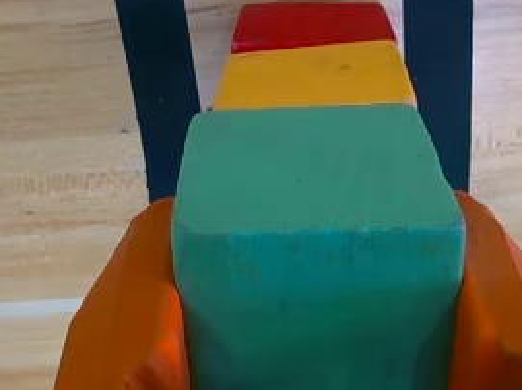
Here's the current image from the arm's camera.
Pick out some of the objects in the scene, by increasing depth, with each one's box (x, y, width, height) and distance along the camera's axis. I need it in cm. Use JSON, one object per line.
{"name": "yellow block", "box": [215, 41, 200, 68], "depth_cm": 16.3}
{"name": "red block", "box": [231, 2, 165, 52], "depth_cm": 20.0}

